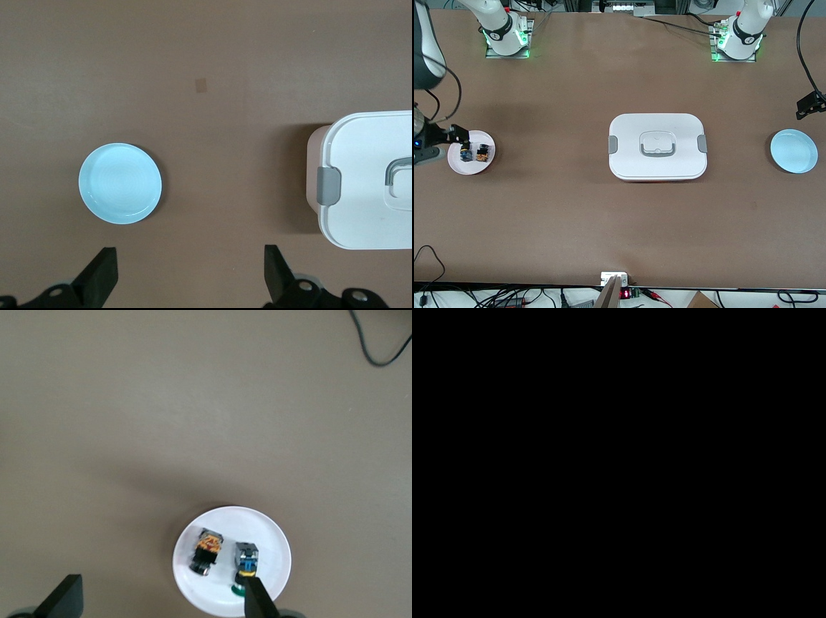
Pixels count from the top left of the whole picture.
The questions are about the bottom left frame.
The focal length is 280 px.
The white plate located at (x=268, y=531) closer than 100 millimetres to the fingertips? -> No
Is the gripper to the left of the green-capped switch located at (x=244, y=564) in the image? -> Yes
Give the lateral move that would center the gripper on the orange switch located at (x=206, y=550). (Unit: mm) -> The side offset from the fingertips to the orange switch located at (x=206, y=550) works out to 47 millimetres right.
